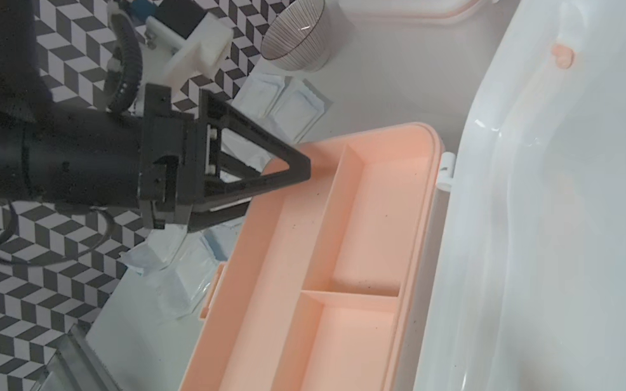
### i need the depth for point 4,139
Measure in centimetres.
23.7 centimetres

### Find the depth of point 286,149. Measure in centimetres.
29.3 centimetres

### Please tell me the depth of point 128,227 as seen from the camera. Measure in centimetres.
71.6 centimetres

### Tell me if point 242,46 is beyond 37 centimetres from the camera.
yes

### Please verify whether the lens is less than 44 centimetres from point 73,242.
no

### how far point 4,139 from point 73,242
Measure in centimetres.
48.3 centimetres

